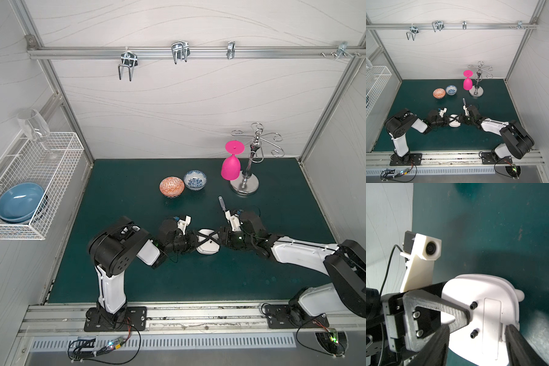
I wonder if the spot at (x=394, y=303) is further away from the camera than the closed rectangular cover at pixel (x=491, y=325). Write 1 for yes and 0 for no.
1
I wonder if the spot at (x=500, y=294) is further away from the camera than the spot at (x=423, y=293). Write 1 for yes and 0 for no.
0
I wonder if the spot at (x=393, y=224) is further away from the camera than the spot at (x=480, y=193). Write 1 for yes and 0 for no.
1
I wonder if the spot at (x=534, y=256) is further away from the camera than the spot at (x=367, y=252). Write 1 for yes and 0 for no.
0
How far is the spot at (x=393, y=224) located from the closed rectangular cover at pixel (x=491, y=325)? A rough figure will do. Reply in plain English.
Around 25 in, point to point.
